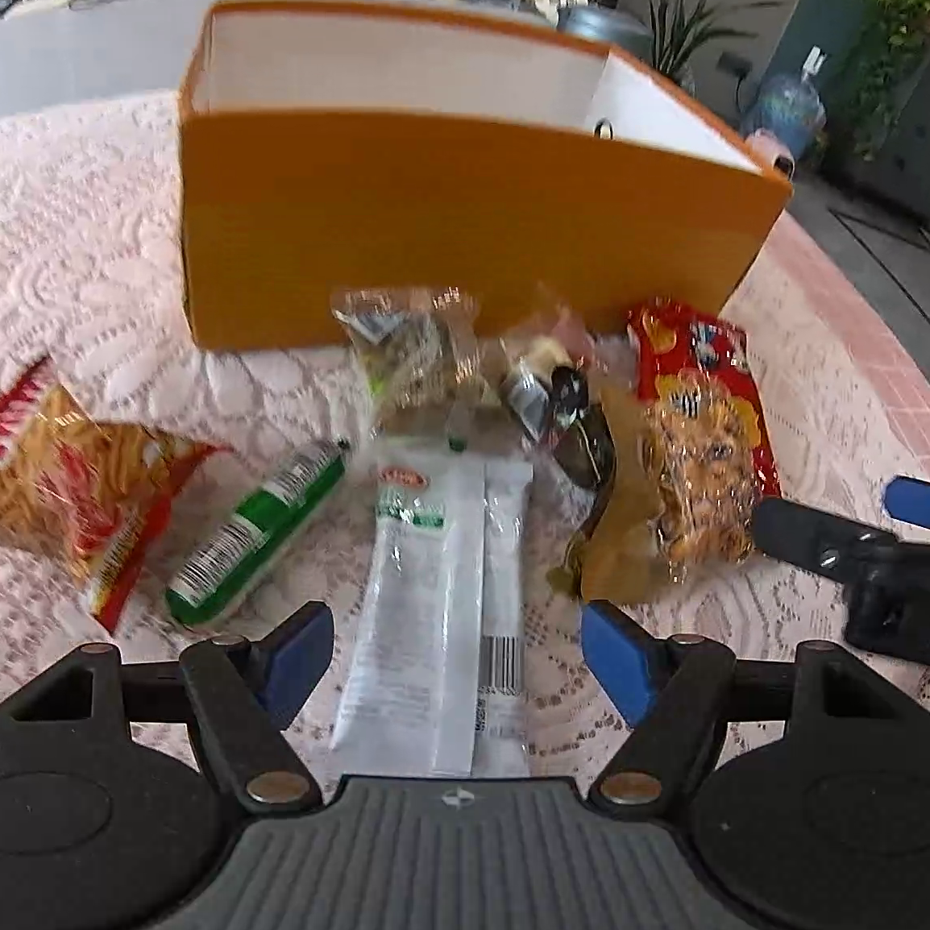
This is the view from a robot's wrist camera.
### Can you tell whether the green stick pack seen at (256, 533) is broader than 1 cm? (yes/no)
yes

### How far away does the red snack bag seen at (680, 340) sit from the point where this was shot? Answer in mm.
289 mm

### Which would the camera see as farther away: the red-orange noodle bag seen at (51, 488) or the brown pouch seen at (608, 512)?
the brown pouch

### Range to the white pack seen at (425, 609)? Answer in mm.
194 mm

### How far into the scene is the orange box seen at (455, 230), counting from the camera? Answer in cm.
23 cm

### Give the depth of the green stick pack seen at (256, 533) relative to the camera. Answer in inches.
7 in

